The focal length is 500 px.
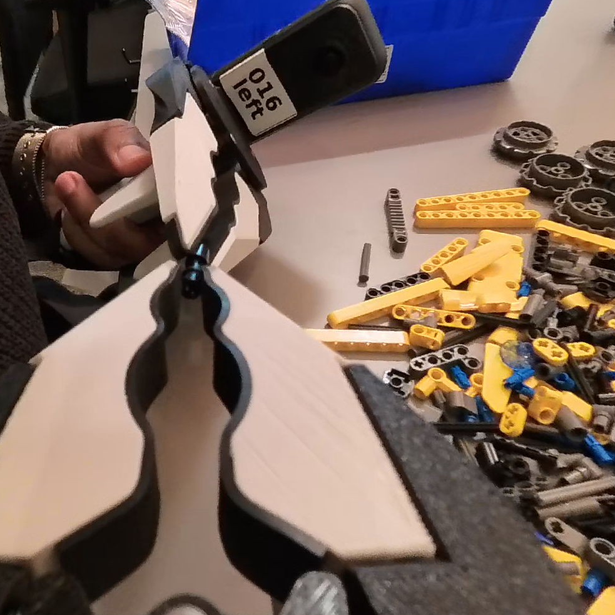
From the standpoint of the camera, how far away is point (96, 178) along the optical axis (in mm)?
249

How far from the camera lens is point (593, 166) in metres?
0.38

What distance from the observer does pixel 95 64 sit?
959 millimetres

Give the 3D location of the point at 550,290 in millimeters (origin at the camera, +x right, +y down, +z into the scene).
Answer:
(121, -8, 299)

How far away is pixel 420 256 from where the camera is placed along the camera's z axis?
326 mm

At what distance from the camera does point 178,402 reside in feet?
0.79

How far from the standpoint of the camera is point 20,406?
0.251 ft

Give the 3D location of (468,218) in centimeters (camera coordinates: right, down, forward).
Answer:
(9.3, -5.4, 34.1)

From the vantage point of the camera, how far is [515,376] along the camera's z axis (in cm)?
25.5

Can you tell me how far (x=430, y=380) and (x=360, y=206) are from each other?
0.480 ft

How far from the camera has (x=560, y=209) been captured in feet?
1.16

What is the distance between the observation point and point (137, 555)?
2.69 inches

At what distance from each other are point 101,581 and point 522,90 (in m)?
0.51

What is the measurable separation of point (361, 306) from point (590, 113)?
29.5cm

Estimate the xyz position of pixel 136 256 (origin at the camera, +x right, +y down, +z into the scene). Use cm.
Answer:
(-9.5, -2.7, 26.3)
